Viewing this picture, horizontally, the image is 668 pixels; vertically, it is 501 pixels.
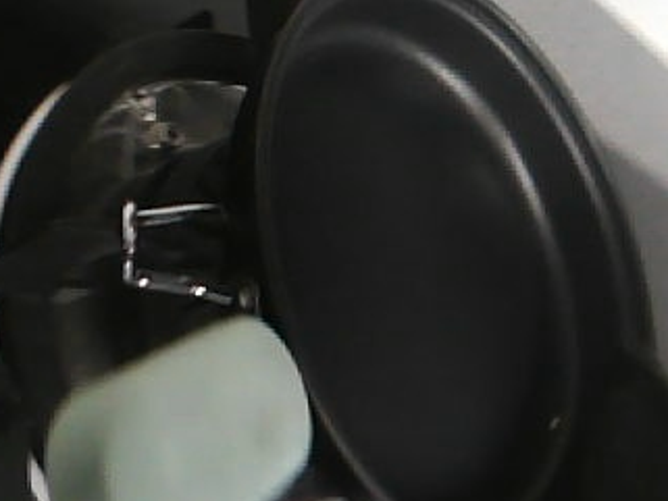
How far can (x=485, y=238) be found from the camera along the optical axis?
1.050ft

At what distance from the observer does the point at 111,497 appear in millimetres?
148

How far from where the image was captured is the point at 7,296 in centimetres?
24.1

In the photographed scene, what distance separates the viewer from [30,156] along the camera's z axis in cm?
24.8

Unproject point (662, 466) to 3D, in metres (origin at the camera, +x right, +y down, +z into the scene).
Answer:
(0.031, 0.020, 0.097)

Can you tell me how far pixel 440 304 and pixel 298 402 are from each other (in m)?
0.12

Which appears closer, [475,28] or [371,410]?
[371,410]

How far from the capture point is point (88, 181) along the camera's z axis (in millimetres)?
256

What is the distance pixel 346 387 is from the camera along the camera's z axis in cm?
26.1

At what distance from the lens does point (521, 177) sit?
329mm

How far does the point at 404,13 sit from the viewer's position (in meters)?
0.29

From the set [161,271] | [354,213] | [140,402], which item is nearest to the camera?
[140,402]

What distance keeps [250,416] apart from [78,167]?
104mm

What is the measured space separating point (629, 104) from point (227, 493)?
47.6 cm

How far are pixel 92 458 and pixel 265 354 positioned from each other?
4.5 centimetres

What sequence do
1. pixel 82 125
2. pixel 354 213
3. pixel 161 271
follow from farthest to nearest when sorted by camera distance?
pixel 354 213 > pixel 82 125 > pixel 161 271

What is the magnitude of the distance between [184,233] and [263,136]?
0.118 ft

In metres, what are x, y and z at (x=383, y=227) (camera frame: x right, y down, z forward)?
(0.014, -0.006, 0.287)

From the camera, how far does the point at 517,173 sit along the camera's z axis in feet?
1.08

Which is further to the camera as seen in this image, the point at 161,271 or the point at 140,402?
the point at 161,271

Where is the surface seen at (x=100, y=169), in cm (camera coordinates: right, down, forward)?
(-5.9, -2.1, 26.0)

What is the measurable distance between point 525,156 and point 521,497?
0.351ft

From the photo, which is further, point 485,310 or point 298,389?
point 485,310
